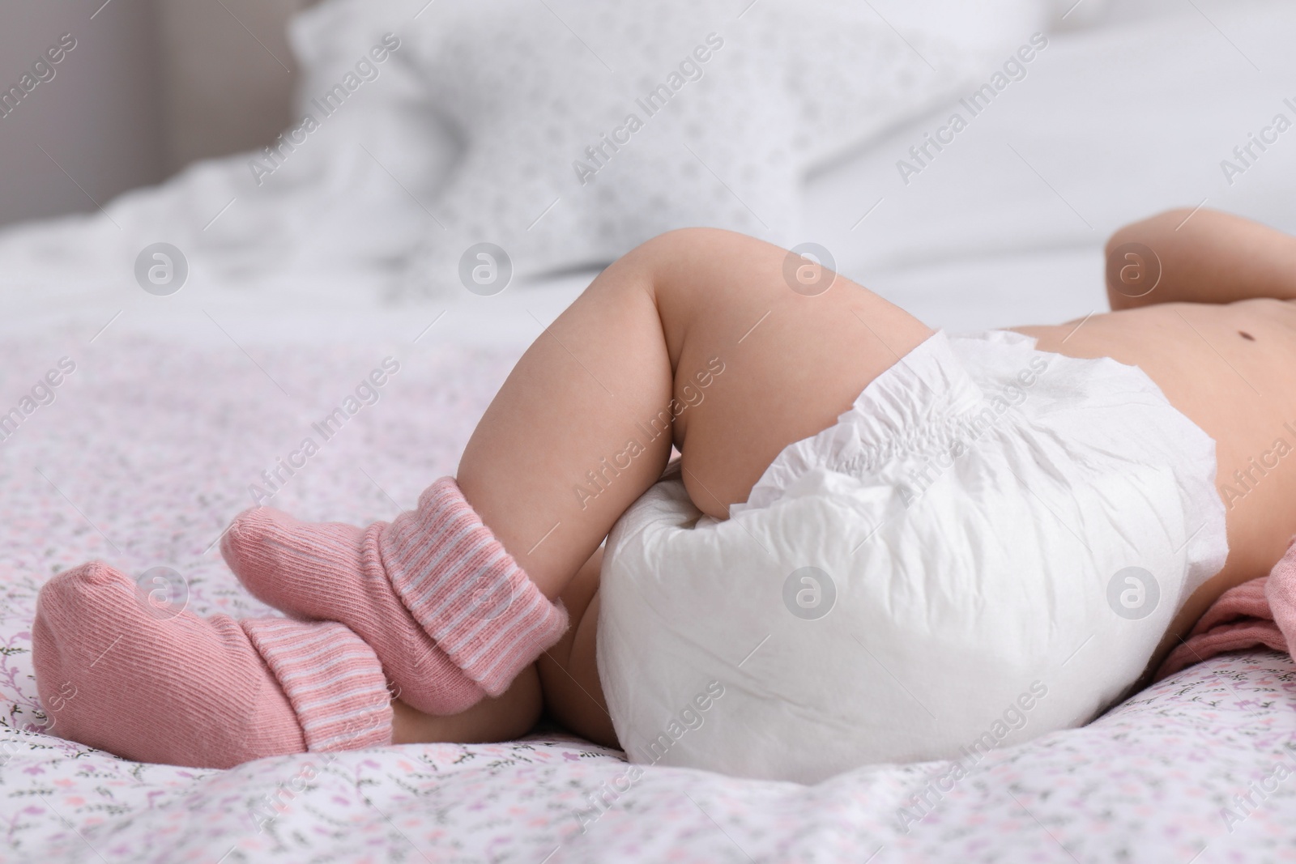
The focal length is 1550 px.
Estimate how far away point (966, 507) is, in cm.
46.5
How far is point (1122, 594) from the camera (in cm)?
47.8
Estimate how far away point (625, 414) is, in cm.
50.0
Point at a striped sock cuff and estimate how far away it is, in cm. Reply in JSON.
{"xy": [470, 589], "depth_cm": 48.6}
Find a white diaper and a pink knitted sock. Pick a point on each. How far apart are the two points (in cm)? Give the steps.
White diaper: at (914, 570), depth ≈ 45.3 cm
Pink knitted sock: at (198, 678), depth ≈ 46.2 cm
Difference in the image plane ≈ 21.4 cm
Depth difference = 46.2 - 45.3 = 0.9 cm
Distance = √(difference in the image plane² + depth difference²) = √(21.4² + 0.9²) = 21.4 cm
